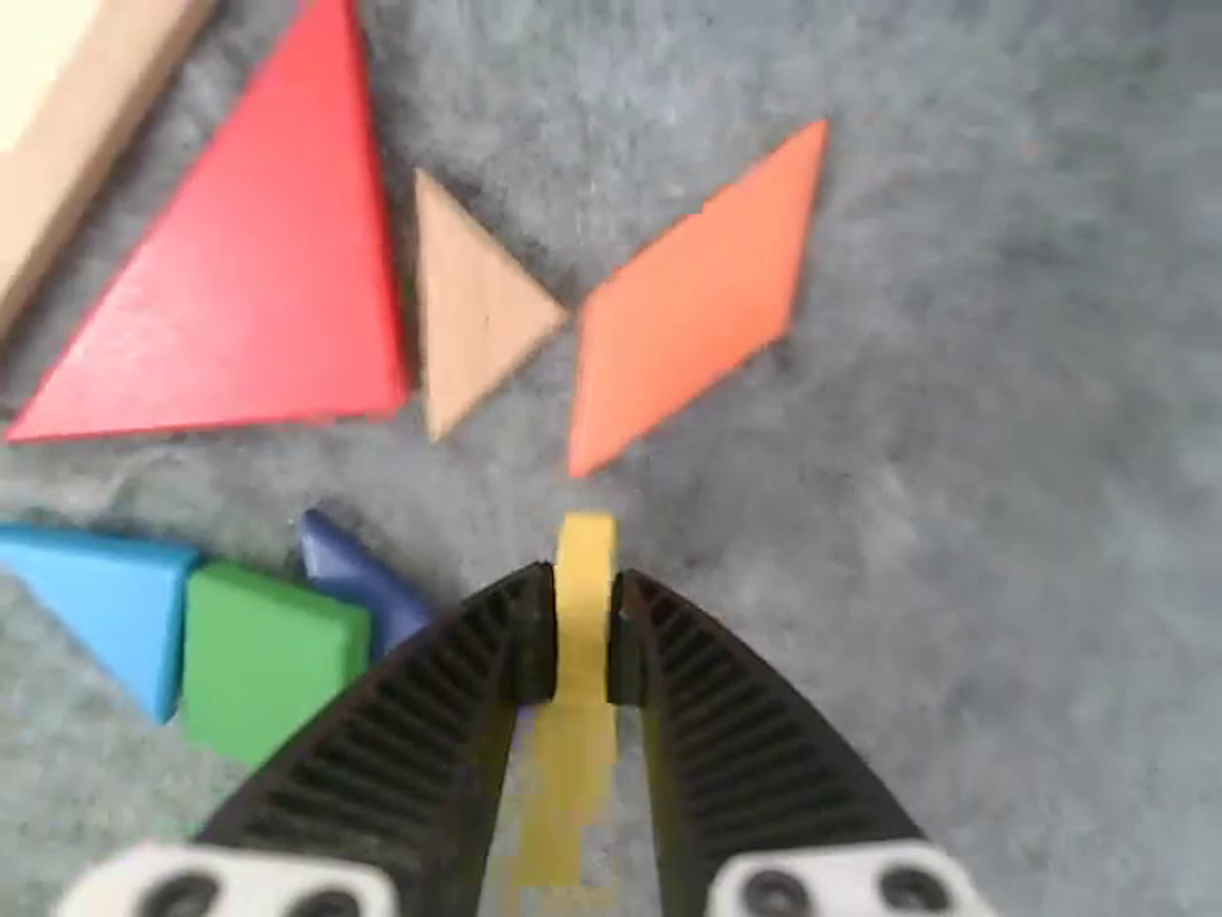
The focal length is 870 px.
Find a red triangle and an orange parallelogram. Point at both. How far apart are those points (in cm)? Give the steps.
Red triangle: pixel (247, 308), depth ≈ 14.6 cm
Orange parallelogram: pixel (697, 295), depth ≈ 15.5 cm
Difference in the image plane ≈ 7.7 cm
Depth difference = 15.5 - 14.6 = 0.9 cm
Total distance = √(difference in the image plane² + depth difference²) = √(7.7² + 0.9²) = 7.8 cm
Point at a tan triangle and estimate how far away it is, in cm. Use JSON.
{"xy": [468, 295], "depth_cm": 14.9}
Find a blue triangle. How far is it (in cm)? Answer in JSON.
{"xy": [105, 593], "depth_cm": 16.0}
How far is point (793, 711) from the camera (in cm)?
9.8
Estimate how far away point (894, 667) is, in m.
0.185
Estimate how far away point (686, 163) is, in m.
0.152
